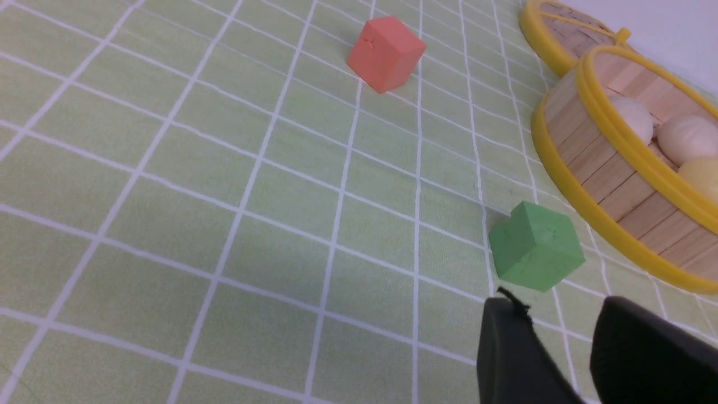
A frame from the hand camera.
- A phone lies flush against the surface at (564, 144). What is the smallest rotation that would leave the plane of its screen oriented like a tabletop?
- 89 degrees
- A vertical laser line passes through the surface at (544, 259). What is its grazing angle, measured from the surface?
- 2 degrees
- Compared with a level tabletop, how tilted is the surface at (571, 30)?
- 16 degrees
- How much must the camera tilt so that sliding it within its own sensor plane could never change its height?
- 49 degrees
